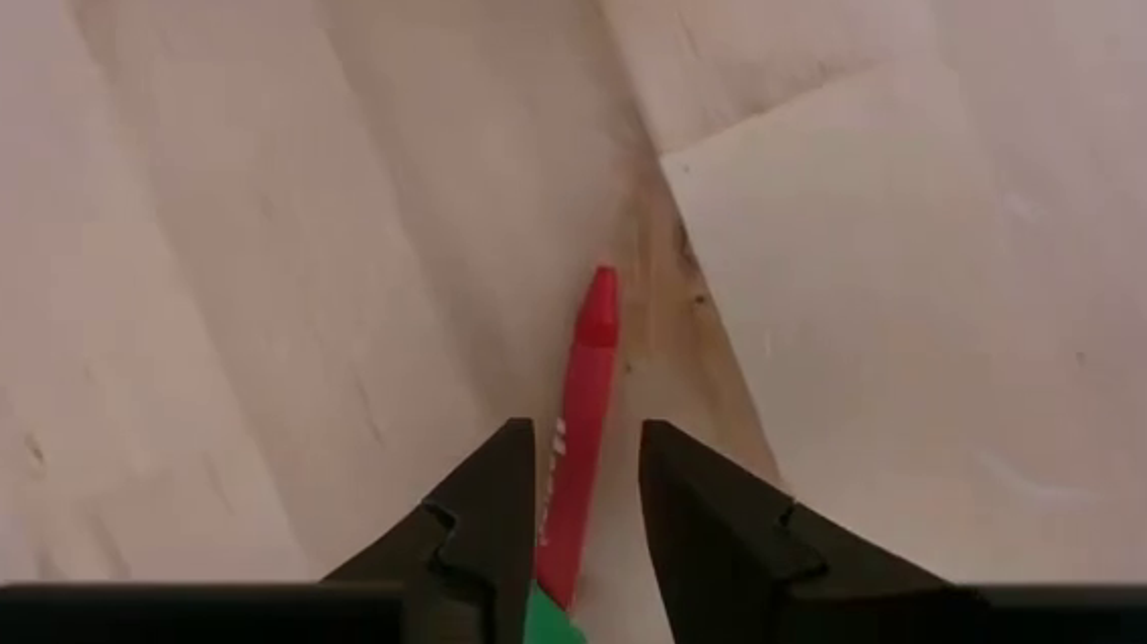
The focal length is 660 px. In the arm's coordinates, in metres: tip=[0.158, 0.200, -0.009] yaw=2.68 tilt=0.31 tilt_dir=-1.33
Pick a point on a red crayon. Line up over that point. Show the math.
Red crayon: pixel (588, 379)
Spot straight below the gripper: (597, 435)
Gap right in the picture ≈ -0.001 m
Gap up in the picture ≈ 0.009 m
Picture right, in the arm's axes = (cos(yaw), sin(yaw)) = (cos(2.68), sin(2.68)) = (-0.895, 0.445)
Picture up, in the arm's axes = (-sin(yaw), cos(yaw)) = (-0.445, -0.895)
Move = gap right * picture right + gap up * picture up = -0.001 * (-0.895, 0.445) + 0.009 * (-0.445, -0.895) = (-0.003, -0.008) m
Goal = tip + move = (0.158, 0.200) + (-0.003, -0.008) = (0.155, 0.192) m
Length of the move = sqrt((-0.003)^2 + (-0.008)^2) = 0.009 m
Lined up before the move (within 0.02 m)? 0.009 < 0.02, so yes
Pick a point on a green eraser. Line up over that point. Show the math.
Green eraser: pixel (552, 638)
Spot straight below the gripper: (597, 435)
Gap right in the picture ≈ -0.007 m
Gap up in the picture ≈ -0.038 m
Picture right, in the arm's axes = (cos(yaw), sin(yaw)) = (cos(2.68), sin(2.68)) = (-0.895, 0.445)
Picture up, in the arm's axes = (-sin(yaw), cos(yaw)) = (-0.445, -0.895)
Move = gap right * picture right + gap up * picture up = -0.007 * (-0.895, 0.445) + (-0.038) * (-0.445, -0.895) = (0.023, 0.031) m
Goal = tip + move = (0.158, 0.200) + (0.023, 0.031) = (0.181, 0.231) m
Length of the move = sqrt(0.023^2 + 0.031^2) = 0.039 m
Lined up before the move (within 0.02 m)? 0.039 >= 0.02, so no
